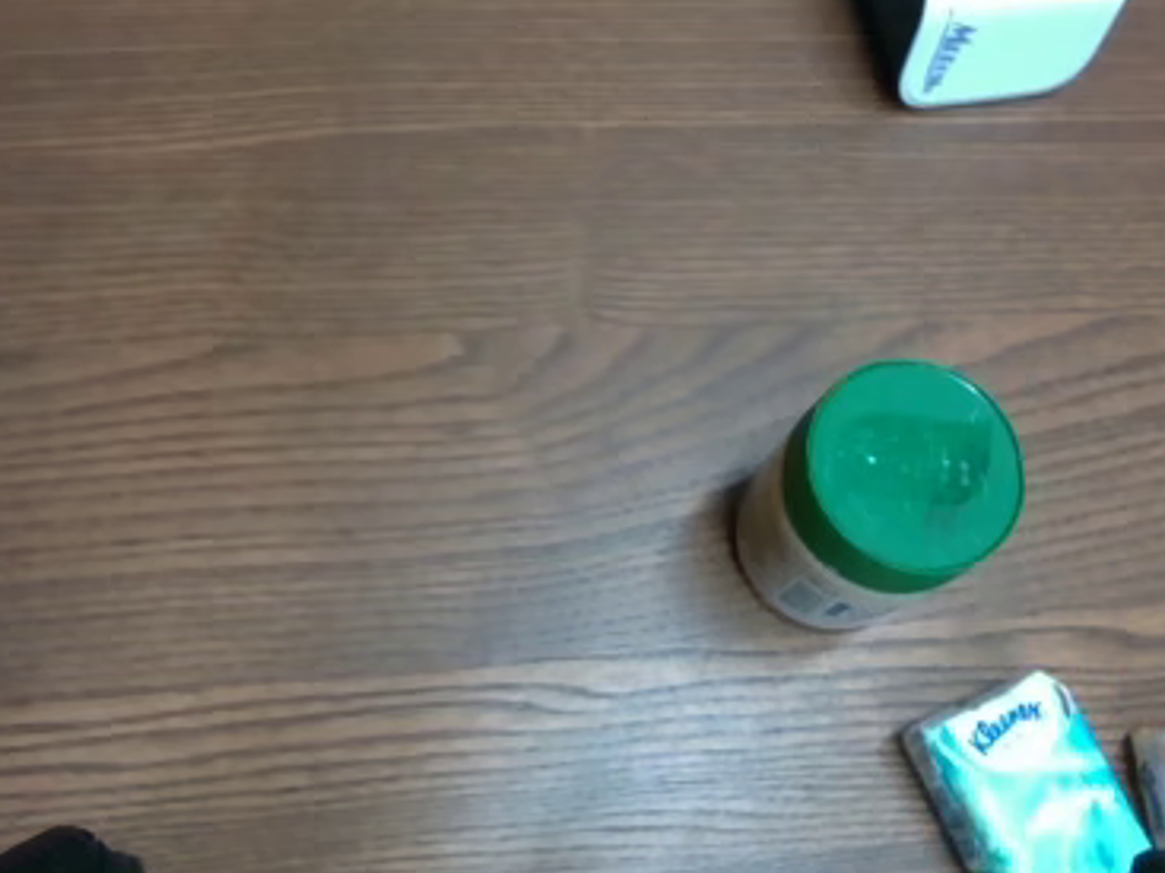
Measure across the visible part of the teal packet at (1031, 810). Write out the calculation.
Real size ≈ 5.5 cm
Endpoints: (955, 849), (1108, 772)
Size in the image = √((1108 - 955)² + (849 - 772)²) = 171 px
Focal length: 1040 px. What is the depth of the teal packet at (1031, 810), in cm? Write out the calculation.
Depth = focal length · real size / size in the image = 1040 · 5.5 / 171 = 33.5 cm
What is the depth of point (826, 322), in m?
0.397
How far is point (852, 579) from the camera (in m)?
0.297
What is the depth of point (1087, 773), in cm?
33.0
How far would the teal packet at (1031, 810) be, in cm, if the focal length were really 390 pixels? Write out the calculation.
Depth = focal length · real size / size in the image = 390 · 5.5 / 171 = 12.5 cm
